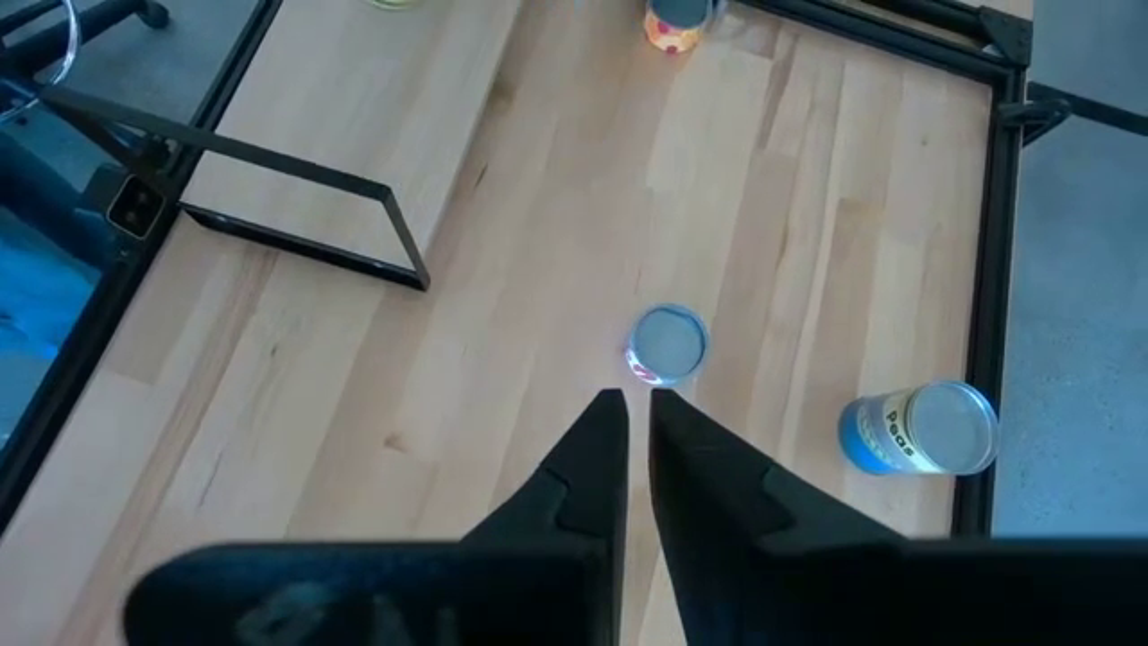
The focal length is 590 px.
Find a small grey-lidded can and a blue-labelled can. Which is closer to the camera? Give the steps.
Small grey-lidded can: pixel (668, 341), depth ~ 48.8 cm
Blue-labelled can: pixel (919, 431), depth ~ 41.8 cm
Compare the depths: 41.8 < 48.8
Closer to the camera: blue-labelled can
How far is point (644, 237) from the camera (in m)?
0.54
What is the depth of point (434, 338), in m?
0.49
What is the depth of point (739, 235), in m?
0.55
